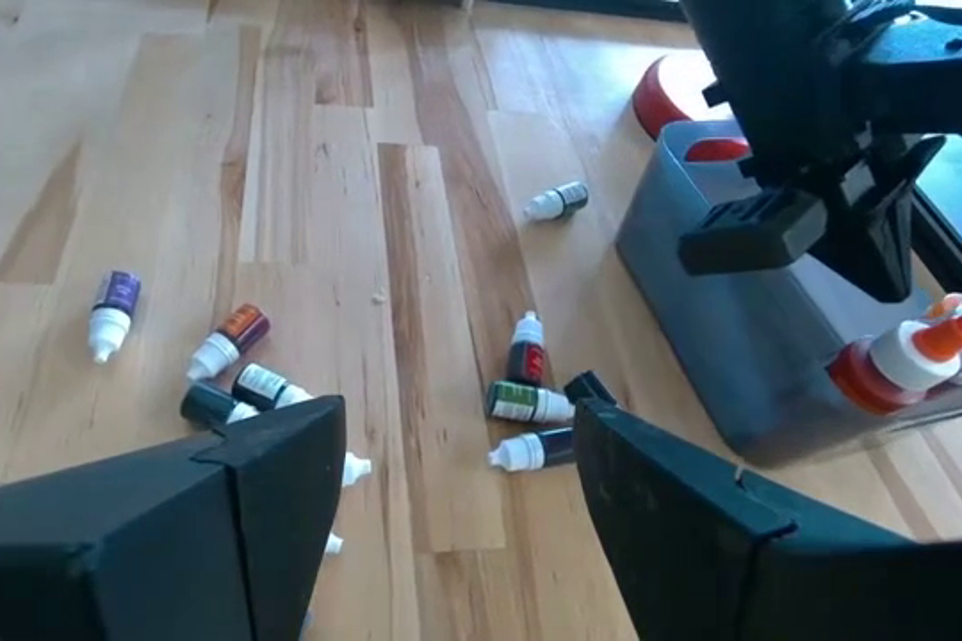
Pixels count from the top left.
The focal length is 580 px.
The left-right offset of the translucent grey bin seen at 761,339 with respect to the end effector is 16.1 cm to the right.
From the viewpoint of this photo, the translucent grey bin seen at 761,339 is 28.3 cm away.
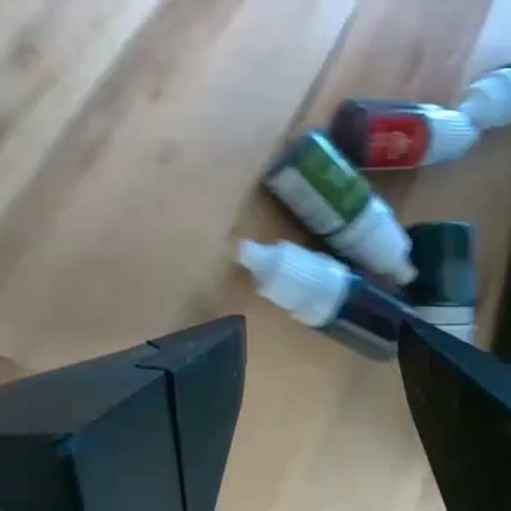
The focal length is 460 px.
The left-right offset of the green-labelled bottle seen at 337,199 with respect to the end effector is 0.2 cm to the right.
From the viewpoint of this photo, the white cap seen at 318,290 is 10.9 cm away.
